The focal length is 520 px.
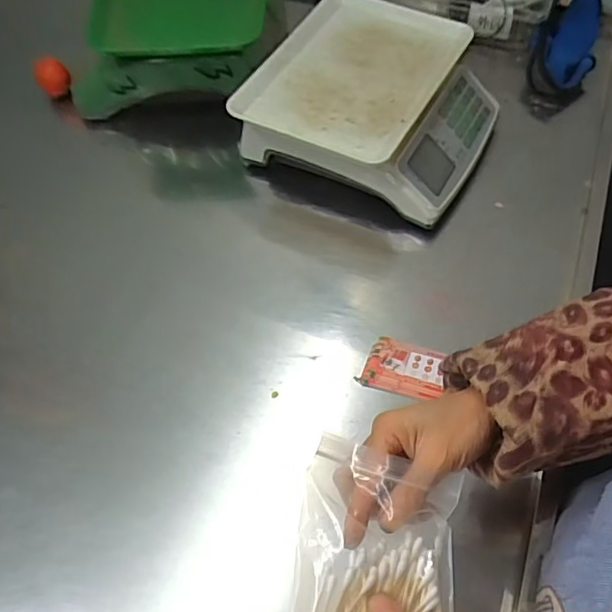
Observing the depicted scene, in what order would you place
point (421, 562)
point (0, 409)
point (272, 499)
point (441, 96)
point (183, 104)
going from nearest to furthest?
point (421, 562)
point (272, 499)
point (0, 409)
point (441, 96)
point (183, 104)

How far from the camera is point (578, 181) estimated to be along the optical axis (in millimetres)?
707

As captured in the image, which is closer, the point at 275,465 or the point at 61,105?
the point at 275,465

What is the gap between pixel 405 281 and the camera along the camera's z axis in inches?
25.08

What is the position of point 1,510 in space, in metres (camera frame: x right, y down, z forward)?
(-0.292, 0.201, 0.501)

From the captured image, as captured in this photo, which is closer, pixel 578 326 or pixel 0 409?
pixel 578 326

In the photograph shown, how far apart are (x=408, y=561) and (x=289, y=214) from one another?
1.730 ft

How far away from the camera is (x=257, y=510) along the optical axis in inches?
18.98

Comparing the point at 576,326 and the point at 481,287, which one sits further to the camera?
the point at 481,287

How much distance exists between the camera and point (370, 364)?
0.56 m

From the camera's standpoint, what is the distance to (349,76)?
737 mm

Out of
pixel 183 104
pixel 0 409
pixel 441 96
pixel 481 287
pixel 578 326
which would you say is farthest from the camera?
pixel 183 104

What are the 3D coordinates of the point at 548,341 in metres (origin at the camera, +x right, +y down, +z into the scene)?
(0.163, 0.025, 0.337)

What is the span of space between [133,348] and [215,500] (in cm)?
20.7

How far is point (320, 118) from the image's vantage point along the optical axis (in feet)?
2.24

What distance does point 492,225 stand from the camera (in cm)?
67.2

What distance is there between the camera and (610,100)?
80.6 centimetres

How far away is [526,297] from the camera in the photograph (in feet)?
2.04

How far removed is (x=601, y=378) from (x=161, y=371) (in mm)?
443

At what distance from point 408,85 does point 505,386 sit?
0.51 metres

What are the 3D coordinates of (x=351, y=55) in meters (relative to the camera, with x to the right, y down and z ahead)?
(0.066, -0.309, 0.761)

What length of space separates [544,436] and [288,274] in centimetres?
41.4

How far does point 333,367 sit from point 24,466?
1.072ft
